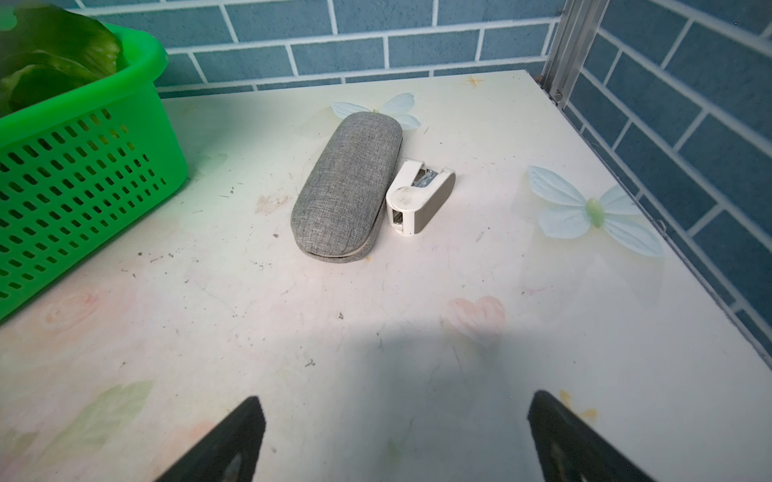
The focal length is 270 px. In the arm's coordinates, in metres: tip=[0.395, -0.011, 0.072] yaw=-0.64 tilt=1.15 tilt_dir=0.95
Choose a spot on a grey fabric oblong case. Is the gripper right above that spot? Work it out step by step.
Grey fabric oblong case: pixel (346, 187)
Spot straight below the gripper: (396, 431)
Gap right in the image ≈ -0.034 m
Gap up in the image ≈ 0.138 m
Image right, in the arm's axes = (cos(yaw), sin(yaw)) = (cos(-0.64), sin(-0.64)) = (0.802, -0.597)
Image up, in the arm's axes = (-sin(yaw), cos(yaw)) = (0.597, 0.802)
Move = gap right × image right + gap up × image up = -0.034 × (0.802, -0.597) + 0.138 × (0.597, 0.802) = (0.055, 0.131) m
Goal = tip + move = (0.395, -0.011) + (0.055, 0.131) = (0.450, 0.120) m
Length of the move = √(0.055² + 0.131²) = 0.142 m
Lined up (within 0.02 m)? 0.142 ≥ 0.02, so no
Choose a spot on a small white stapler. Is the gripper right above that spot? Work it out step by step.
Small white stapler: pixel (419, 195)
Spot straight below the gripper: (396, 431)
Gap right in the image ≈ 0.020 m
Gap up in the image ≈ 0.136 m
Image right, in the arm's axes = (cos(yaw), sin(yaw)) = (cos(-0.64), sin(-0.64)) = (0.802, -0.597)
Image up, in the arm's axes = (-sin(yaw), cos(yaw)) = (0.597, 0.802)
Move = gap right × image right + gap up × image up = 0.020 × (0.802, -0.597) + 0.136 × (0.597, 0.802) = (0.097, 0.097) m
Goal = tip + move = (0.395, -0.011) + (0.097, 0.097) = (0.492, 0.086) m
Length of the move = √(0.097² + 0.097²) = 0.137 m
Lined up (within 0.02 m)? 0.137 ≥ 0.02, so no
